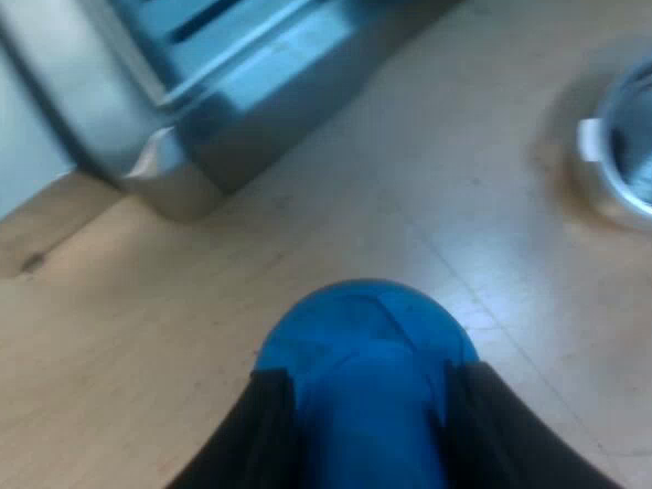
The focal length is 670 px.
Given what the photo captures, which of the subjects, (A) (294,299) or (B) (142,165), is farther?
(A) (294,299)

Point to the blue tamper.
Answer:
(364, 350)

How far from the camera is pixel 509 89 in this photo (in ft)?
0.82

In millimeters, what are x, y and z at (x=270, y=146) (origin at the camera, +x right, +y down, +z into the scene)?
(-18, -32, 219)

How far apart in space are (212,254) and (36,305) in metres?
0.07

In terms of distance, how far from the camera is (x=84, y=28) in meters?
0.20

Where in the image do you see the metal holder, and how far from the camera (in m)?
(642, 135), 0.244 m

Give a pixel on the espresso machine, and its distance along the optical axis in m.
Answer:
(234,63), 0.195 m

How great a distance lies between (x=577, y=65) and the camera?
251mm

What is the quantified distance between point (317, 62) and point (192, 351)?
115mm

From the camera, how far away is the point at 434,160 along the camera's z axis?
24.9 cm

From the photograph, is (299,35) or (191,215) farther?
(191,215)

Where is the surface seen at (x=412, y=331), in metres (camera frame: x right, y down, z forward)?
(0.017, 0.017, 0.130)

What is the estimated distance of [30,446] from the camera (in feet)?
0.81

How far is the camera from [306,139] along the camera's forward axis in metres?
0.25

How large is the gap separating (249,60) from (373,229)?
0.266ft

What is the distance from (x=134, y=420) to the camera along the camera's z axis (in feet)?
0.81

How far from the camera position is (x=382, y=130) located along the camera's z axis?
0.25 metres

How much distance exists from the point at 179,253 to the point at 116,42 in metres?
0.08

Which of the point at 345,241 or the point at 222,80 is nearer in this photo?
the point at 222,80
